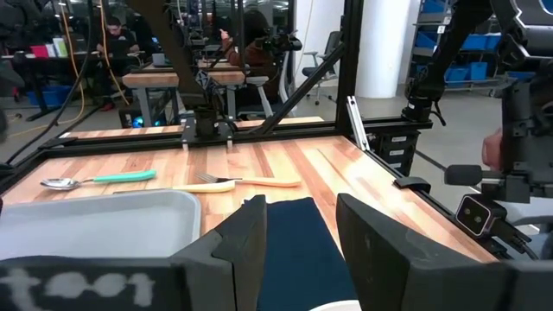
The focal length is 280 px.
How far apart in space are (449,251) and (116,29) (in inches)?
163.03

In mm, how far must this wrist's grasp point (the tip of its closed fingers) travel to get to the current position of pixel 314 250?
282

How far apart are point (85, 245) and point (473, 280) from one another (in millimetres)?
451

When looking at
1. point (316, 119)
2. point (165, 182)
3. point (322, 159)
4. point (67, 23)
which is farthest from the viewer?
point (67, 23)

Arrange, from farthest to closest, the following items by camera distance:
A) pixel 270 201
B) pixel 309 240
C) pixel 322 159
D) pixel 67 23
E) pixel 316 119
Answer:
1. pixel 67 23
2. pixel 316 119
3. pixel 322 159
4. pixel 270 201
5. pixel 309 240

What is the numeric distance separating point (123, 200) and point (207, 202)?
0.133 metres

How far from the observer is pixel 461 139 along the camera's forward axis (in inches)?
111.64

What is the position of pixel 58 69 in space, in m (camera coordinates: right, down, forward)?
(-2.725, -1.099, 3.426)

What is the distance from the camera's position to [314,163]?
1.991 feet

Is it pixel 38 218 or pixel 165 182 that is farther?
pixel 165 182

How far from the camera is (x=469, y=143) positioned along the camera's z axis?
107.95 inches

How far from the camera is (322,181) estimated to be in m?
0.537

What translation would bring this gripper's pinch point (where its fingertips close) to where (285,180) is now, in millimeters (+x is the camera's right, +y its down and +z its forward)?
(3, 24, 417)

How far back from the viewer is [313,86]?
0.668 metres

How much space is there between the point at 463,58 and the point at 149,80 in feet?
12.589

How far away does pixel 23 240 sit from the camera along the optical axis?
0.382m

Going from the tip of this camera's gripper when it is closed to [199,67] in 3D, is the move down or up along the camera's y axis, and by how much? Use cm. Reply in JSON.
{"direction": "up", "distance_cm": 20.9}

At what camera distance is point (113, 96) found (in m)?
3.484

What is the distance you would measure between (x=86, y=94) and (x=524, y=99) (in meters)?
4.276

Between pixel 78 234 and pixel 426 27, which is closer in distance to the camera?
pixel 78 234

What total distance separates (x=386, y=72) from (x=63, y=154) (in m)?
3.674

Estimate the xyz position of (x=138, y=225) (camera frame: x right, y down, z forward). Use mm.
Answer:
(-208, 101, 415)

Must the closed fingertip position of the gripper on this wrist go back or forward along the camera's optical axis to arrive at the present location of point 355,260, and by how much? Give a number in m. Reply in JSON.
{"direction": "back", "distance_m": 0.023}

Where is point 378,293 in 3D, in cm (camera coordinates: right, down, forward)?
(2.6, 3.5, 7.2)

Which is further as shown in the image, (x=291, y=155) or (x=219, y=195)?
(x=291, y=155)

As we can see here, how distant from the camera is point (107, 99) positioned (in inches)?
139.68

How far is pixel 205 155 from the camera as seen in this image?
2.146 ft
